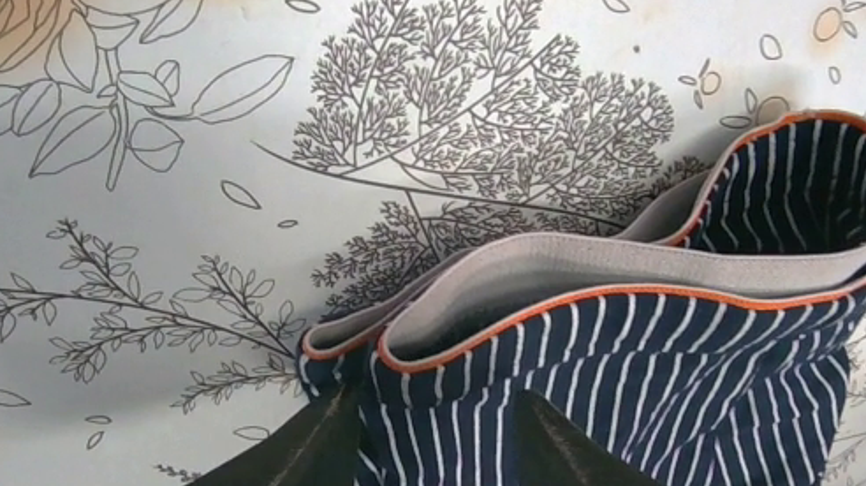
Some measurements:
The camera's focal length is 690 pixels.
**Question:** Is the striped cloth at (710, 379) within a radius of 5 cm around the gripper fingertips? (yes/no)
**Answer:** no

